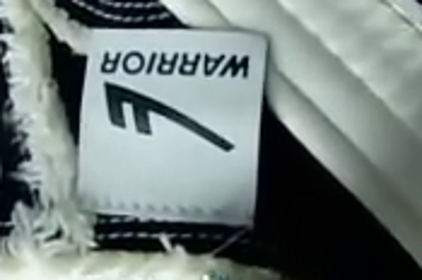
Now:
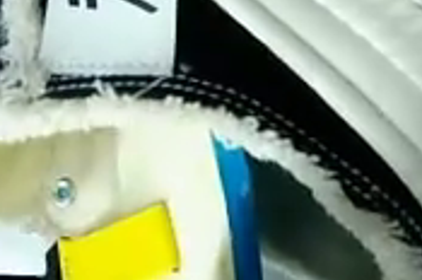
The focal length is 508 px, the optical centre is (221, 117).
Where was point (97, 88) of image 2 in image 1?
[162, 243]
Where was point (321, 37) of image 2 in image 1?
out of view
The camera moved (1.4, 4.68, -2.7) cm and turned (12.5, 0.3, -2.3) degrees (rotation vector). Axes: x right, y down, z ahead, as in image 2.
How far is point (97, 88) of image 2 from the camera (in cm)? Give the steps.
In image 1: (162, 243)
Lens distortion: small
Corrected for the turn = (162, 243) rotated by (-12.5, -0.3, 2.3) degrees = (146, 367)
Parallax in y = 367 − 88 = 279 px
Pixels from centre = 367 − 117 = 250 px
Depth = (focal length × move down − pixels from centre × move ahead) / parallax = (508 × 4.68 − 250 × (-2.7)) / 279 = (2377.44 − (-675)) / 279 = 3052.44 / 279 = 10.9 cm
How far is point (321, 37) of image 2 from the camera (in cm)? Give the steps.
In image 1: out of view, so can't triangulate
Depth ≈ 10.3 cm
